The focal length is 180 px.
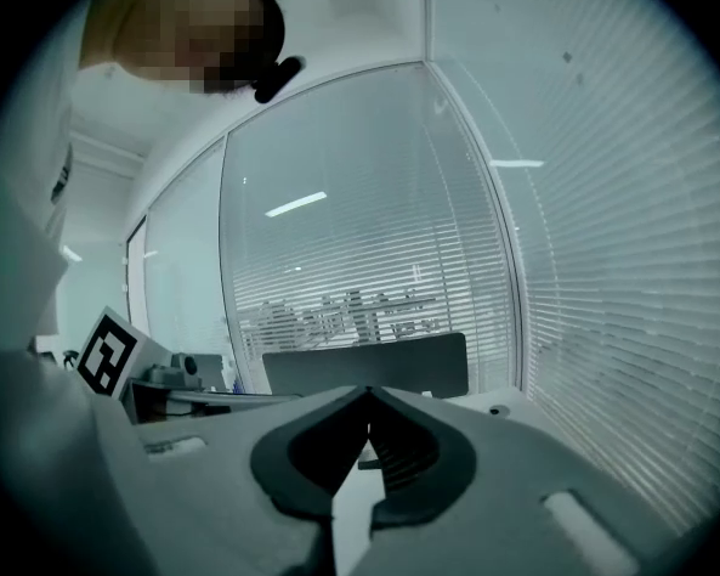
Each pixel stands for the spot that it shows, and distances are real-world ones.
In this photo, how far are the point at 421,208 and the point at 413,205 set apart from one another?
3.0cm

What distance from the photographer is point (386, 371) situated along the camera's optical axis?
576 mm

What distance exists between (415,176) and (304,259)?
50.0 centimetres

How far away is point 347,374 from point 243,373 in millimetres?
555

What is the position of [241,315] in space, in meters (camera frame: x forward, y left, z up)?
(0.753, 0.541, -0.121)

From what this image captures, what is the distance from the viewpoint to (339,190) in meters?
0.635

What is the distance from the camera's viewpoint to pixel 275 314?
2.314ft

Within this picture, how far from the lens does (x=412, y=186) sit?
1.885 feet

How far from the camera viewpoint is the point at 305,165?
26.28 inches

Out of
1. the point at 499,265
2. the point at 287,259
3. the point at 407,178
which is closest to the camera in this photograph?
the point at 499,265

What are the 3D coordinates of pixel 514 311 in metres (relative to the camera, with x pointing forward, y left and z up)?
(0.485, -0.502, -0.075)

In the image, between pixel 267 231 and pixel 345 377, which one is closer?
pixel 345 377

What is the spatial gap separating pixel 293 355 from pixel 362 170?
2.438 ft

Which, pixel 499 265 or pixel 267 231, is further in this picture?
pixel 267 231

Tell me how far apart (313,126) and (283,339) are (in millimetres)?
928

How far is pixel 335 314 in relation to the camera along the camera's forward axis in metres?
0.642

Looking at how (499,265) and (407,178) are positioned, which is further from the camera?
(407,178)

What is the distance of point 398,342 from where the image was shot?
22.32 inches

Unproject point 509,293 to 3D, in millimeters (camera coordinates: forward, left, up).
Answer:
(492, -484, -15)

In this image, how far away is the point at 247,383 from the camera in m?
0.762

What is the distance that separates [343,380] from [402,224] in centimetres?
58.6

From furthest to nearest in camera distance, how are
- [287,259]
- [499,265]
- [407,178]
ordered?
[287,259]
[407,178]
[499,265]

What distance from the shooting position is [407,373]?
559 millimetres
